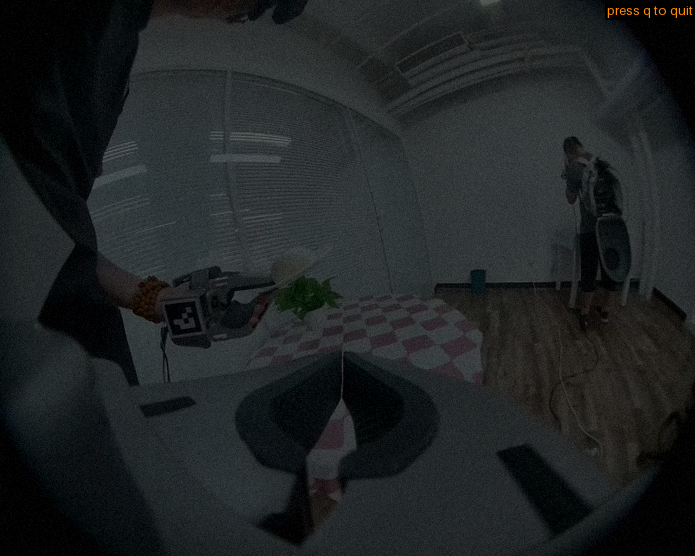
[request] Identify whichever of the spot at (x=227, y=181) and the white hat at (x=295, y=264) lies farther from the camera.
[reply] The spot at (x=227, y=181) is deeper.
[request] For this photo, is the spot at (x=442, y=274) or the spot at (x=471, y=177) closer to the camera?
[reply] The spot at (x=471, y=177) is in front.
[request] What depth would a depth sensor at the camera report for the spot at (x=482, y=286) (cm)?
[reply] That's 178.3 cm.
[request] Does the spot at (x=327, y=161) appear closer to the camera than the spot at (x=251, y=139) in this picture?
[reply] No
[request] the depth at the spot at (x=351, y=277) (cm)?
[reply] 115.1 cm from the camera.
